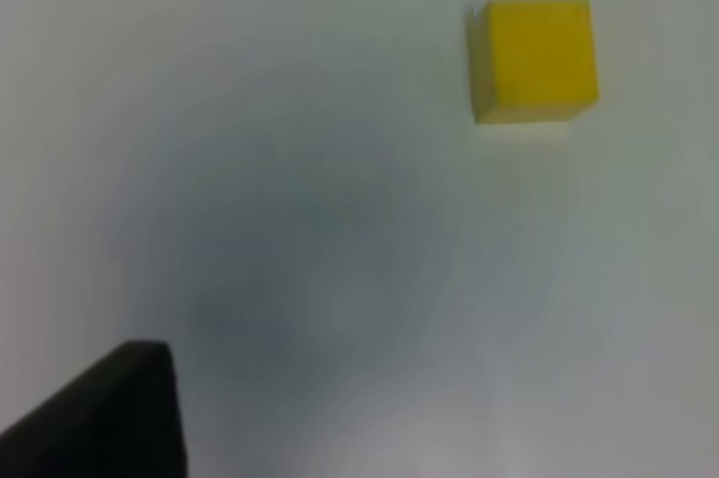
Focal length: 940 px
From this vantage point, how far off is the yellow cube at (533, 73)?

0.344 m.

Give me the width of the yellow cube at (533, 73), please.

0.049 m.

